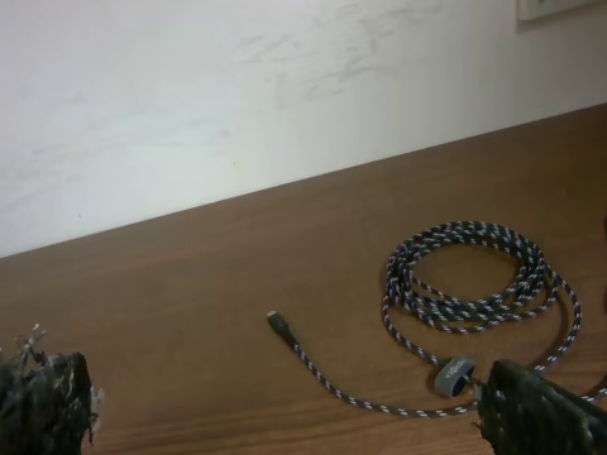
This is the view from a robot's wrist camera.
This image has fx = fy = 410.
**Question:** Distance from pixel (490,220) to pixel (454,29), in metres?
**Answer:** Approx. 0.279 m

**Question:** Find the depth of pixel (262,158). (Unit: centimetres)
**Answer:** Approx. 60.9 cm

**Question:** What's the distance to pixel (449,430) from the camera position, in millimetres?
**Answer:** Approx. 249 mm

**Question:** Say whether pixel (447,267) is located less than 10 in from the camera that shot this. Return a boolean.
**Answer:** False

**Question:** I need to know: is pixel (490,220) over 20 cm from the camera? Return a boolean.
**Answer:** True

